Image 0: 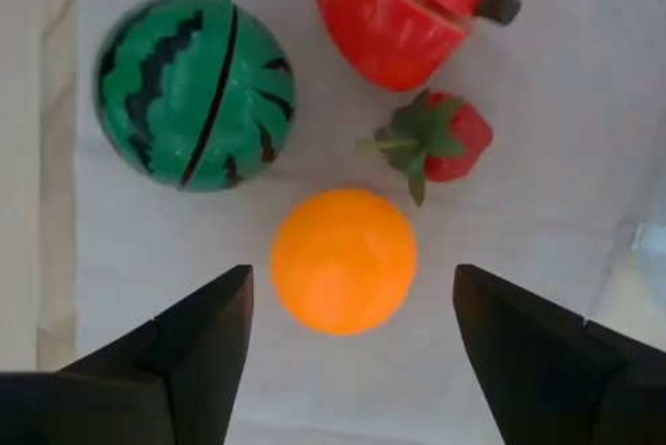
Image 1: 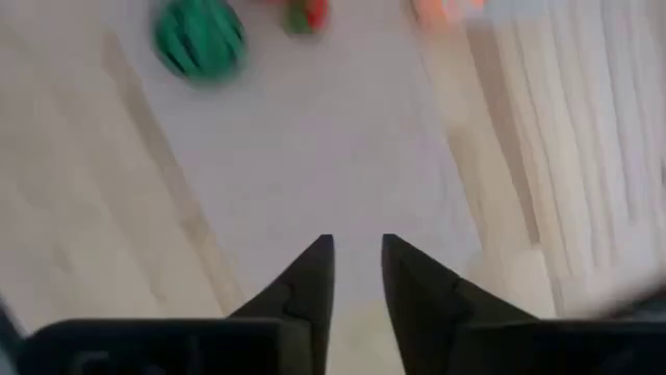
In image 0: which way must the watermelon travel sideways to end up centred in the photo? Right.
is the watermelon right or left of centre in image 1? Left.
